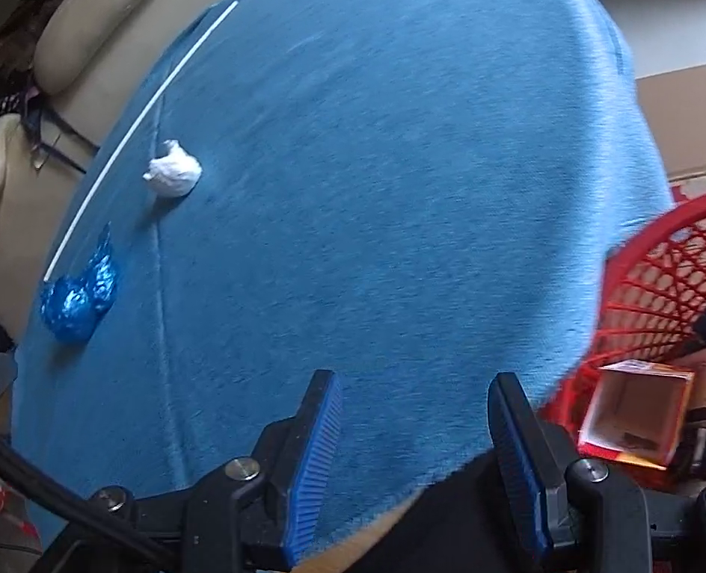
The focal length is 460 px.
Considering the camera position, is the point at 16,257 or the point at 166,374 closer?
the point at 166,374

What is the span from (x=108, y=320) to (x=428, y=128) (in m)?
0.362

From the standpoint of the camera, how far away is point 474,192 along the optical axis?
221mm

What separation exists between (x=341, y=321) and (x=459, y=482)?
10.1cm

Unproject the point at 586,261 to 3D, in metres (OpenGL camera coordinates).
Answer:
(0.099, 0.010, -0.177)

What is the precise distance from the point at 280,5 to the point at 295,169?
1.156ft

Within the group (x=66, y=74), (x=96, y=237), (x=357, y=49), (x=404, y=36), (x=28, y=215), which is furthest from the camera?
(x=28, y=215)

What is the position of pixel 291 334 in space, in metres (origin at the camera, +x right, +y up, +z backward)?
(-0.035, -0.027, -0.258)

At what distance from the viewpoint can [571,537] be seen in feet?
0.204

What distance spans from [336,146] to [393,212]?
8.5 cm

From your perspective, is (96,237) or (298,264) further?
(96,237)

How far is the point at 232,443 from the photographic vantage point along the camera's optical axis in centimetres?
25.2

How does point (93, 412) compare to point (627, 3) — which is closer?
point (93, 412)

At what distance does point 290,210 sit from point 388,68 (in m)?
0.127

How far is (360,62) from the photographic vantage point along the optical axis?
1.101 ft

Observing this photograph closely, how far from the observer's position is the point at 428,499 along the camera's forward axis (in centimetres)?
18.1

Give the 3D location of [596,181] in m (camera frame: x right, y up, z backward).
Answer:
(0.111, 0.048, -0.186)

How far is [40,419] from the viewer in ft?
1.531

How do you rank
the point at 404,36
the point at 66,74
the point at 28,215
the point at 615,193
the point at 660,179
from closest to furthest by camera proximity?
1. the point at 615,193
2. the point at 660,179
3. the point at 404,36
4. the point at 66,74
5. the point at 28,215

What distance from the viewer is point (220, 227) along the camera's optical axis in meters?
0.351

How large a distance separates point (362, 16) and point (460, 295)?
0.307 meters

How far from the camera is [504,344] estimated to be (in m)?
0.182

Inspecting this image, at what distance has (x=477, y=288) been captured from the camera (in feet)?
0.655
